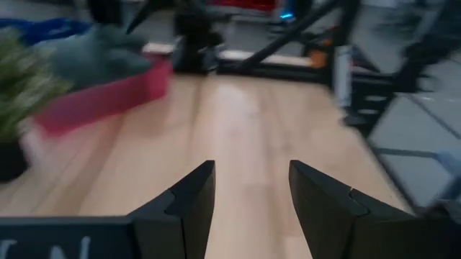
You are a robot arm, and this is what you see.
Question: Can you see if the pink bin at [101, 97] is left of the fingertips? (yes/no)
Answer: Yes

